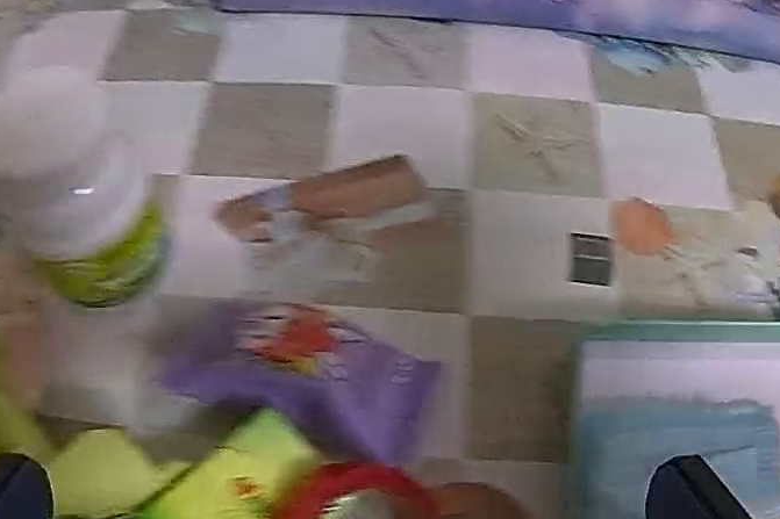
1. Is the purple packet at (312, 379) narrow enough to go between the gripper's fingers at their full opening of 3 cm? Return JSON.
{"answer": false}
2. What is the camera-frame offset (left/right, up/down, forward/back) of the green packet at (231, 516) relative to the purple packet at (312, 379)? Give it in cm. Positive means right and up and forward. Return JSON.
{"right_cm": -2.7, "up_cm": -4.6, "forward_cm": -0.9}
